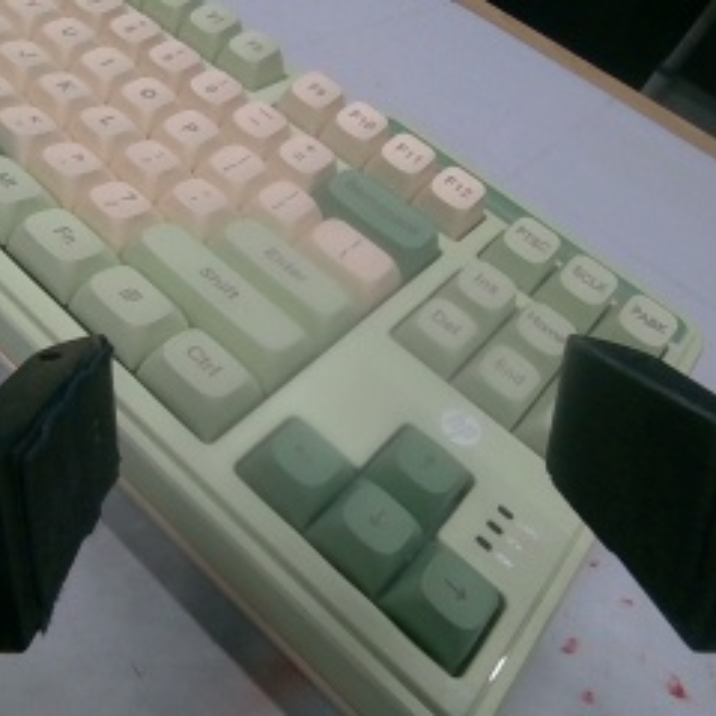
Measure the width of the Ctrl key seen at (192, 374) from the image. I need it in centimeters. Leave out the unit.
2.2

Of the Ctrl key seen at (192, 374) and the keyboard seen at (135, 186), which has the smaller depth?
Ctrl key

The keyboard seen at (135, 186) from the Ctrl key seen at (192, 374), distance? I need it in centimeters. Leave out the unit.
6.5

